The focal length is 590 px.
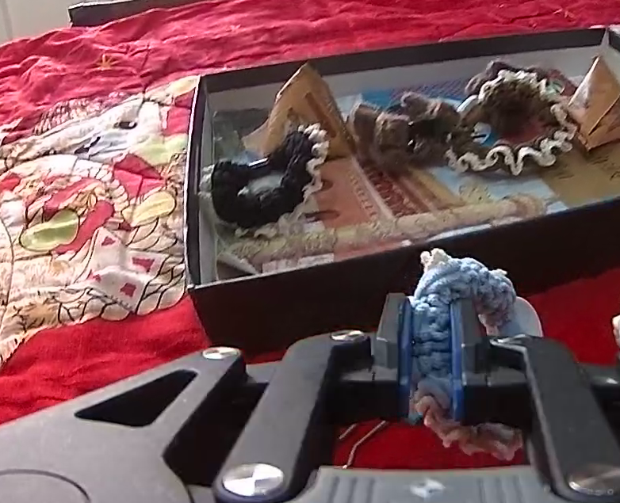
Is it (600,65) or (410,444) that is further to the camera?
(600,65)

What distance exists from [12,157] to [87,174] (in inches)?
3.48

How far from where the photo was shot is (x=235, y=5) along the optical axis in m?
0.612

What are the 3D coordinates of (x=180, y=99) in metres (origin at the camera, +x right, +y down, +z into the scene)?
(-0.106, -0.116, 0.451)

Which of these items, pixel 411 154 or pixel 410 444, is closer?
pixel 410 444

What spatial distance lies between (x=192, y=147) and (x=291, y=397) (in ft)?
0.795

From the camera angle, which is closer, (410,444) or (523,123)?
(410,444)

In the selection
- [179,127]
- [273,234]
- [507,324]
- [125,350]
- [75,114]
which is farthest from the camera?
[75,114]

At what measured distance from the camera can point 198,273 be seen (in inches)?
9.64

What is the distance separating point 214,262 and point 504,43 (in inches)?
10.82

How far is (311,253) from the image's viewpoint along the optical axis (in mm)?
281

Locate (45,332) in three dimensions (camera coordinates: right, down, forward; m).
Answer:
(-0.129, 0.042, 0.265)

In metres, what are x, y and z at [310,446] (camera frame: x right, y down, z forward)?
(-0.001, 0.026, 0.075)

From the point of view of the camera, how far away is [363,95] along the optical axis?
404mm

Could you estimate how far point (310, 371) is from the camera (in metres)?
0.098

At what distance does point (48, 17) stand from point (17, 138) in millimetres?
1515

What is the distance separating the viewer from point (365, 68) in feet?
1.305

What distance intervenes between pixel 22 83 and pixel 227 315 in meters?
0.424

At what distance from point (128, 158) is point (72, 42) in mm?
271

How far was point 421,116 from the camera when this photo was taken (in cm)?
32.1

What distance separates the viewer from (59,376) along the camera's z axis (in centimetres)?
24.3

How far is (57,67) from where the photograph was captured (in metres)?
0.532

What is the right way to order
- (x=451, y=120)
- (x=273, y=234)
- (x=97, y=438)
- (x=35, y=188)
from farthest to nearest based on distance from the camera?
1. (x=35, y=188)
2. (x=451, y=120)
3. (x=273, y=234)
4. (x=97, y=438)
